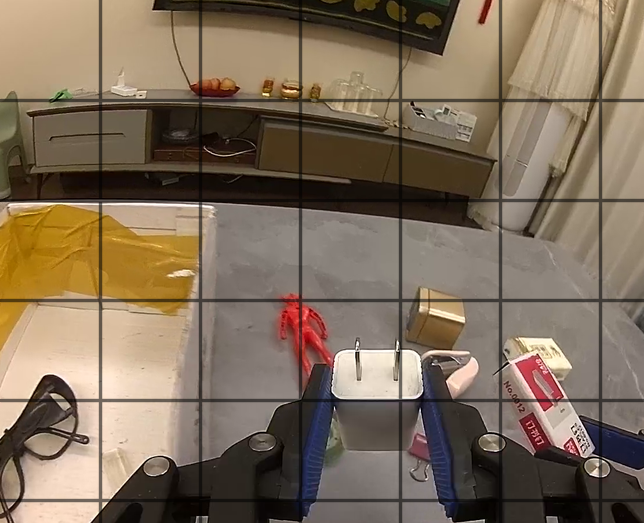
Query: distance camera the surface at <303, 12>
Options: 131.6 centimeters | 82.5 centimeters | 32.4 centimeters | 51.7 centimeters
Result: 131.6 centimeters
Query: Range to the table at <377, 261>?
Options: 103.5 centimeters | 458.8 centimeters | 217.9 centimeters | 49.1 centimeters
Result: 49.1 centimeters
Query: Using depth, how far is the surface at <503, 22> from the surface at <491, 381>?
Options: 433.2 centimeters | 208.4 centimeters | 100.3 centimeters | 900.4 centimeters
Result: 208.4 centimeters
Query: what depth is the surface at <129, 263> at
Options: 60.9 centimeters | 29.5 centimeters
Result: 29.5 centimeters
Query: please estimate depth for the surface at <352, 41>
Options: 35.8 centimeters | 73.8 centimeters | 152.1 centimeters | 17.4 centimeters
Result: 152.1 centimeters
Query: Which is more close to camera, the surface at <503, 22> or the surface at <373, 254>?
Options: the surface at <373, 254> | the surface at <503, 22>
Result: the surface at <373, 254>
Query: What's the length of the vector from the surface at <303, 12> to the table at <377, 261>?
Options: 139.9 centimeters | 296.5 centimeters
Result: 139.9 centimeters
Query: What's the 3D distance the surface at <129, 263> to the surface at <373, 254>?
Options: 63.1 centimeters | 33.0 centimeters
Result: 33.0 centimeters
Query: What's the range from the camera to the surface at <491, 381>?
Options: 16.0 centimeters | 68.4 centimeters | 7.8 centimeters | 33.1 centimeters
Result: 33.1 centimeters
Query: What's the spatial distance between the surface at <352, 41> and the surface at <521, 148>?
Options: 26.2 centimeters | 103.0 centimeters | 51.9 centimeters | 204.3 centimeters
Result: 103.0 centimeters
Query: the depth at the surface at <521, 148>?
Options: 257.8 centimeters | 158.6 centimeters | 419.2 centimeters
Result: 158.6 centimeters
